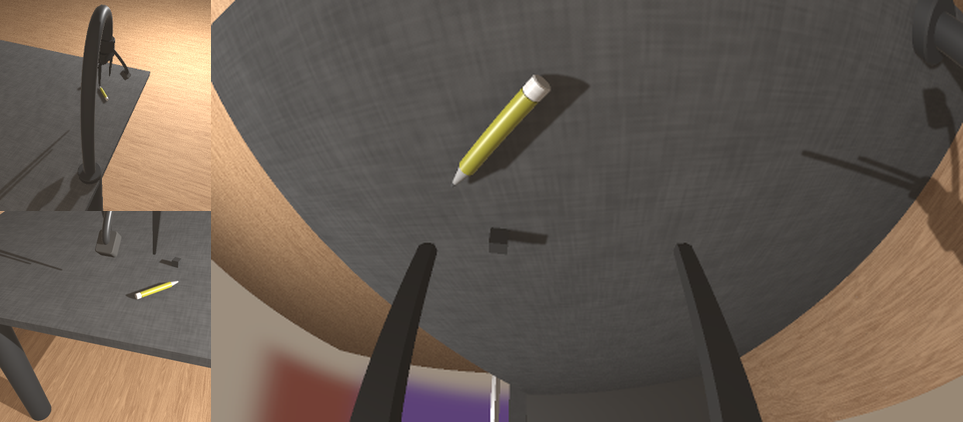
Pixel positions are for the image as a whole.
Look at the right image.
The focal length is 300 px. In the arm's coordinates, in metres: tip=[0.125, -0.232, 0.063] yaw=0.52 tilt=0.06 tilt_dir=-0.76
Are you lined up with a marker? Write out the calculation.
Marker: pixel (502, 126)
Going straight down, the gripper lands at: (552, 90)
Error right in the image ≈ -0.035 m
Error up in the image ≈ -0.019 m
Image right, in the arm's axes = (cos(yaw), sin(yaw)) = (cos(0.52), sin(0.52)) = (0.868, 0.497)
Image up, in the arm's axes = (-sin(yaw), cos(yaw)) = (-0.497, 0.868)
Move = error right × image right + error up × image up = -0.035 × (0.868, 0.497) + (-0.019) × (-0.497, 0.868) = (-0.021, -0.034) m
Goal = tip + move = (0.125, -0.232) + (-0.021, -0.034) = (0.104, -0.266) m
Length of the move = √((-0.021)² + (-0.034)²) = 0.040 m
Lined up (within 0.02 m)? 0.040 ≥ 0.02, so no
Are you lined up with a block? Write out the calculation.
Block: pixel (498, 240)
Going straight down, the gripper lands at: (552, 90)
Error right in the image ≈ -0.055 m
Error up in the image ≈ -0.151 m
Image right, in the arm's axes = (cos(yaw), sin(yaw)) = (cos(0.52), sin(0.52)) = (0.868, 0.497)
Image up, in the arm's axes = (-sin(yaw), cos(yaw)) = (-0.497, 0.868)
Move = error right × image right + error up × image up = -0.055 × (0.868, 0.497) + (-0.151) × (-0.497, 0.868) = (0.027, -0.158) m
Goal = tip + move = (0.125, -0.232) + (0.027, -0.158) = (0.152, -0.390) m
Length of the move = √(0.027² + (-0.158)²) = 0.160 m
Lined up (within 0.02 m)? 0.160 ≥ 0.02, so no
